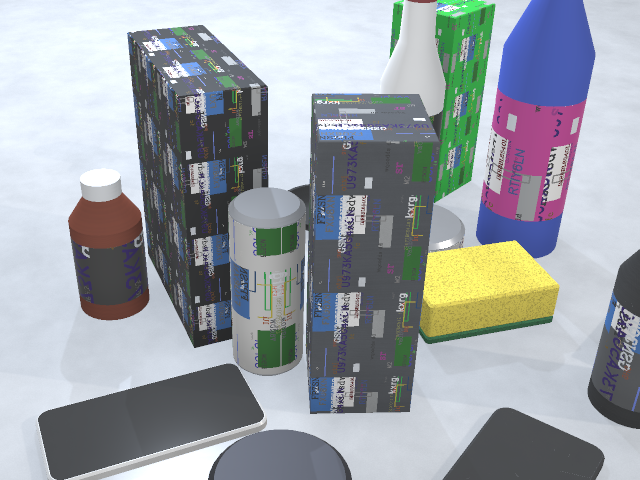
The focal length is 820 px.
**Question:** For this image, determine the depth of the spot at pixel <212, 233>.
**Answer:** 586 mm

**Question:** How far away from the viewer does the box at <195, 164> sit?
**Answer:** 553 mm

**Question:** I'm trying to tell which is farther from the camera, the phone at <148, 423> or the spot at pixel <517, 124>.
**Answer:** The spot at pixel <517, 124>

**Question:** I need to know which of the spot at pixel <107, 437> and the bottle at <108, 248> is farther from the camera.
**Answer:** The bottle at <108, 248>

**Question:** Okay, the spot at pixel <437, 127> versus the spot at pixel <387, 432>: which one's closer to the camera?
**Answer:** The spot at pixel <387, 432>

